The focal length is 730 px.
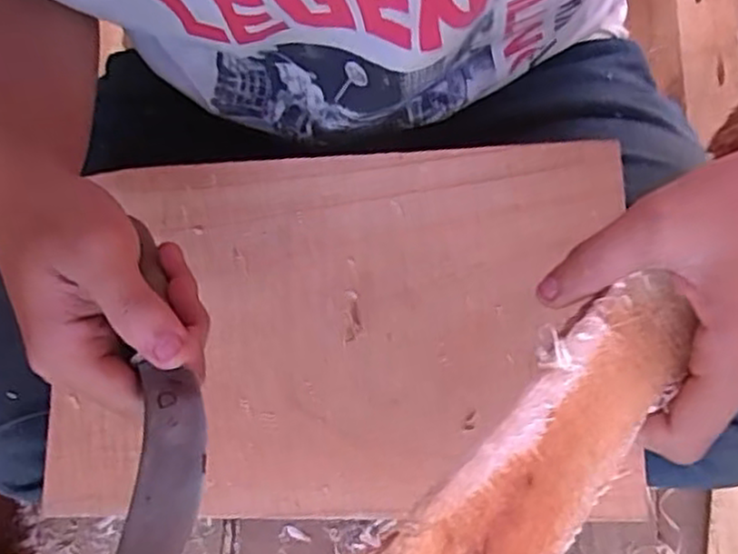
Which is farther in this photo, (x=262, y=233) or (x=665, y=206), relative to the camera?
(x=262, y=233)

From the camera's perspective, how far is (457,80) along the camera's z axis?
17.71 inches

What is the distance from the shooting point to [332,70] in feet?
1.38

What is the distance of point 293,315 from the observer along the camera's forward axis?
16.26 inches

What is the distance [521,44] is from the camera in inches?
17.25

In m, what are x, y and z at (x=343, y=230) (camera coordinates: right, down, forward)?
(-0.014, -0.027, 0.419)

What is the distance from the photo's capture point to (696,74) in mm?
618

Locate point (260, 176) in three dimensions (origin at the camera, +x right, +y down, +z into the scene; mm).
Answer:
(-63, -59, 435)

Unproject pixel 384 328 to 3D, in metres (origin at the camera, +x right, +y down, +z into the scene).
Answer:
(0.009, 0.029, 0.403)

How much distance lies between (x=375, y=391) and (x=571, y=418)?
0.16 m

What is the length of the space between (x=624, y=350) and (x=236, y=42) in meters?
0.27

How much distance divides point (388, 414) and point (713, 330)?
18.4cm

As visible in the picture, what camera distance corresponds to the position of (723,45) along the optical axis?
2.011ft

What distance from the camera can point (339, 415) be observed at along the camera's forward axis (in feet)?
1.29

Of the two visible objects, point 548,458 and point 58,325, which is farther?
point 58,325

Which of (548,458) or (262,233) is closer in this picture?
(548,458)

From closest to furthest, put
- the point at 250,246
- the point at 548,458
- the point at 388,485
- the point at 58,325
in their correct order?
1. the point at 548,458
2. the point at 58,325
3. the point at 388,485
4. the point at 250,246

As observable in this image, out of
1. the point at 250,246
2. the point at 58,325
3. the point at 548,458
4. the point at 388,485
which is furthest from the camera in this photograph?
the point at 250,246

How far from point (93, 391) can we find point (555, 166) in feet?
0.88

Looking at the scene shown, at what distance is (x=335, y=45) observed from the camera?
40.4cm

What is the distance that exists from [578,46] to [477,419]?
28.8cm

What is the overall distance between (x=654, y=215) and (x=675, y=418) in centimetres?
7.5

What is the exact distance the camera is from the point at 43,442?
429 mm
